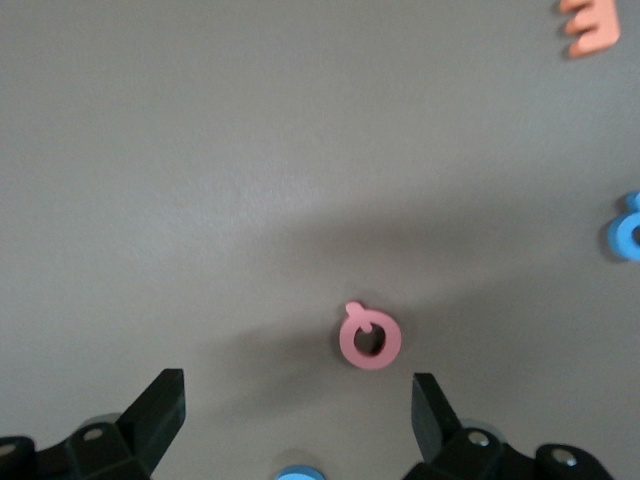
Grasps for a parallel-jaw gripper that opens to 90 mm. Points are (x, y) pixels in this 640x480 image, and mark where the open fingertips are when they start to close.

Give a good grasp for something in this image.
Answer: [[322, 347], [418, 324]]

